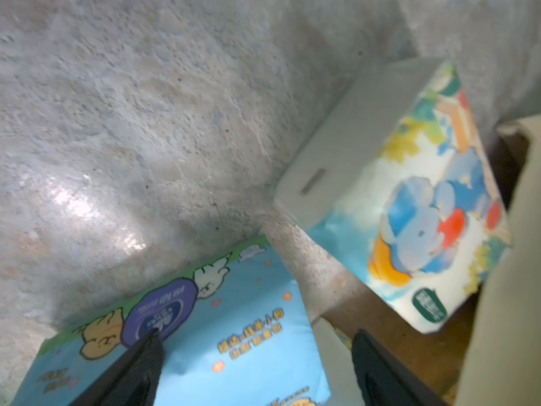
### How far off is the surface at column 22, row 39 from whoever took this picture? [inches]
Roughly 3.5 inches.

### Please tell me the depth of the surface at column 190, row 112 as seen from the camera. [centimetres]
Roughly 11.8 centimetres from the viewpoint.

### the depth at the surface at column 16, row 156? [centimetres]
About 9.8 centimetres.

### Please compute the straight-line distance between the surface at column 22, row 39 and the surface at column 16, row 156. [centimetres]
Looks like 4.7 centimetres.

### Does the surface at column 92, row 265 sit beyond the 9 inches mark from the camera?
No

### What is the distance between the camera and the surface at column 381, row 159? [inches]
I'd say 3.9 inches.

